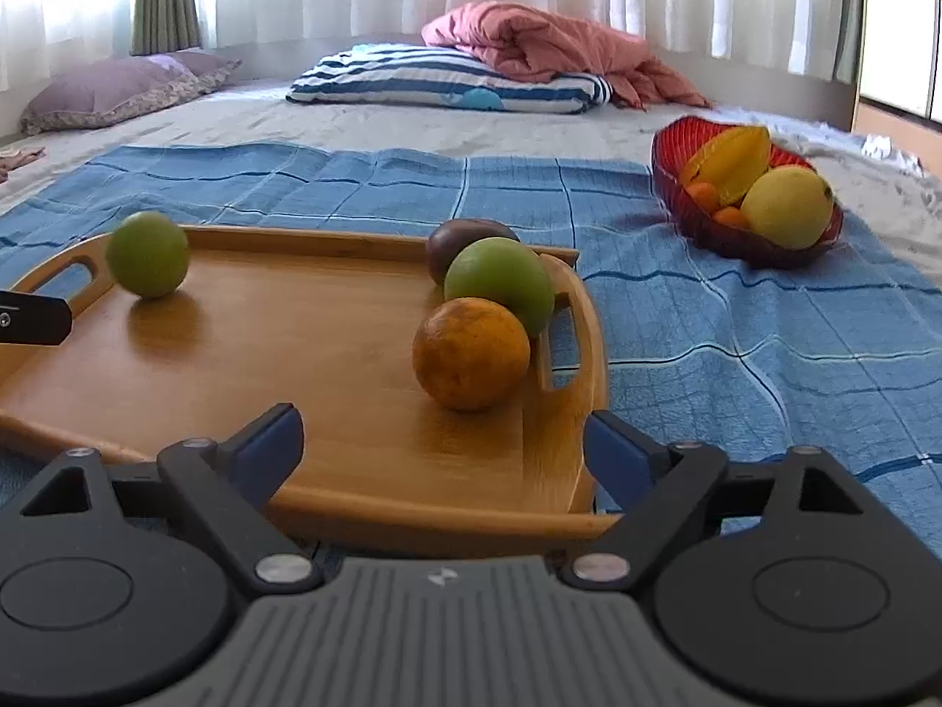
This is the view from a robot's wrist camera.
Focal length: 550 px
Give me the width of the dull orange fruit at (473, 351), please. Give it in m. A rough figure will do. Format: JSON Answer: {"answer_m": 0.05}
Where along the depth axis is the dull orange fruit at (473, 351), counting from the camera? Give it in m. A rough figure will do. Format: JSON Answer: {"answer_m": 0.23}
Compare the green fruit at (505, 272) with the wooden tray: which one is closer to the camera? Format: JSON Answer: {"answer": "green fruit"}
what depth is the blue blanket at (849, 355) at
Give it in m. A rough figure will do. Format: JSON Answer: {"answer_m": 0.30}
